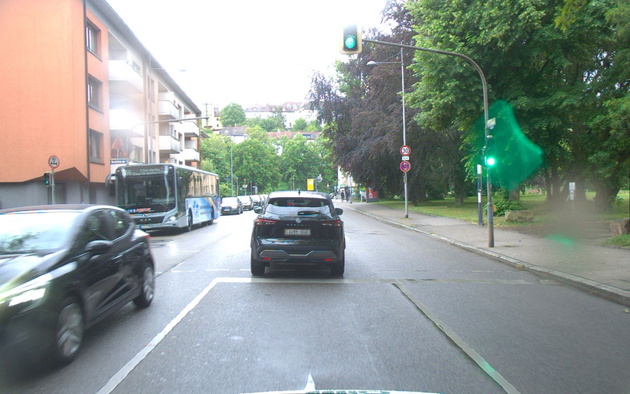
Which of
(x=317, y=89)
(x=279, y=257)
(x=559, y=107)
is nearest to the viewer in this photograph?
(x=279, y=257)

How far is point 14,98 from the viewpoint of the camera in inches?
987

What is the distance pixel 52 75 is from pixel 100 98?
4.55 metres

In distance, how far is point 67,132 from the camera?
25300 mm

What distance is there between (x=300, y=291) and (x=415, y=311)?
2266mm

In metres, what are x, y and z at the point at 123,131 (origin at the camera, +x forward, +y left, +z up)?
(31.75, 11.78, 3.58)

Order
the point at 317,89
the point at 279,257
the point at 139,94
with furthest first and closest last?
the point at 317,89, the point at 139,94, the point at 279,257

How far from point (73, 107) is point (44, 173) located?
325cm

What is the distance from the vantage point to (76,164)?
2546 cm

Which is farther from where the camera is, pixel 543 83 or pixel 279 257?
pixel 543 83

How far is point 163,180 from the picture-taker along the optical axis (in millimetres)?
22766

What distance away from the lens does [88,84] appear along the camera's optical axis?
1069 inches

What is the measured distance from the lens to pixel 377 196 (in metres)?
66.8

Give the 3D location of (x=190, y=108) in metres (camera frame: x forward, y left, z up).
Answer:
(61.75, 15.12, 9.42)

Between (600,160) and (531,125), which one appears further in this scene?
(531,125)

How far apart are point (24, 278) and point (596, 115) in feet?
81.4

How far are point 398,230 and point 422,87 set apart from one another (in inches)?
278

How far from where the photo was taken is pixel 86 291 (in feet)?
17.6

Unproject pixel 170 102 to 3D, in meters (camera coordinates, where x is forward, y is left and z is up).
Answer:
(44.52, 12.57, 7.29)

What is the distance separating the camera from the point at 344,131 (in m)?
56.4

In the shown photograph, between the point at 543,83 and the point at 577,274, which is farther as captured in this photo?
the point at 543,83

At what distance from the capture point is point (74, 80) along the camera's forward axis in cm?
2541

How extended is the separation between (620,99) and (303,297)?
1881cm
